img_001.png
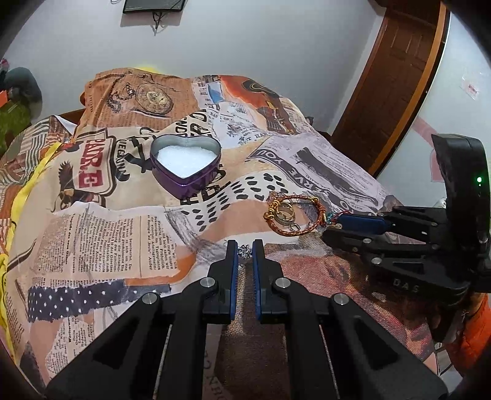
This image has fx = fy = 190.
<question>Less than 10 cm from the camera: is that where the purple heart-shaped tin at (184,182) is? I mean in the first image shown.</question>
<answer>no</answer>
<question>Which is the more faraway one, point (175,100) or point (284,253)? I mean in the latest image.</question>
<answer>point (175,100)</answer>
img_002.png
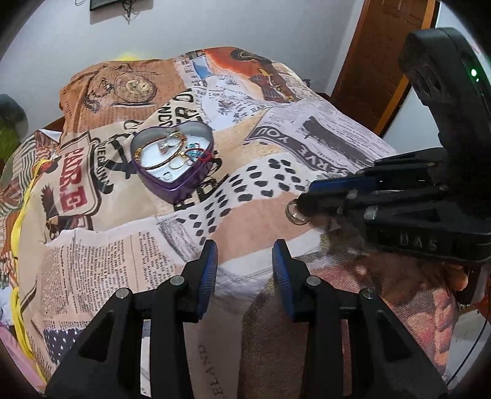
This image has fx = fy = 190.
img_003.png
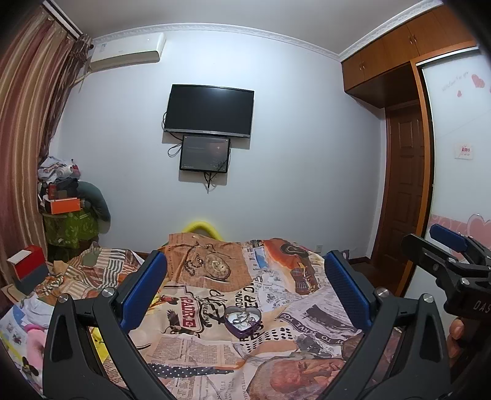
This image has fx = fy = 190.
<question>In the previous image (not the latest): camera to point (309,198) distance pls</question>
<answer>13.4 cm</answer>
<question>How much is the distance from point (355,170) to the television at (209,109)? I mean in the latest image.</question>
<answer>163.6 cm</answer>
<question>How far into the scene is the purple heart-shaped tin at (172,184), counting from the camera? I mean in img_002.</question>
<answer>16.9 cm</answer>
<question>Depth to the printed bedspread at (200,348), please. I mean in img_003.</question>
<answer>31.3 cm</answer>
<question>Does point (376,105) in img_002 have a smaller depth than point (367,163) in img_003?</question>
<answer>yes</answer>
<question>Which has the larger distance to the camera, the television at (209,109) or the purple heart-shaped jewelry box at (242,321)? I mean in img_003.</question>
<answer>the television</answer>
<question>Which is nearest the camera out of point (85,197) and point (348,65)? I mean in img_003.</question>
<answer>point (85,197)</answer>
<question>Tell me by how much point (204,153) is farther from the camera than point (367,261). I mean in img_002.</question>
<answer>8.1 cm</answer>
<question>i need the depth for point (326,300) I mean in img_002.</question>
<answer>6.4 cm</answer>
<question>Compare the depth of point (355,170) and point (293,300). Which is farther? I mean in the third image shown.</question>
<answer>point (355,170)</answer>
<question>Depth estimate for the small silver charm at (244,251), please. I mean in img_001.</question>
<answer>14.0 cm</answer>
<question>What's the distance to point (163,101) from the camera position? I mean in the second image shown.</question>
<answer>41.2 cm</answer>
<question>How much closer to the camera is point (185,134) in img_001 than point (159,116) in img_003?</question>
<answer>111.3 cm</answer>
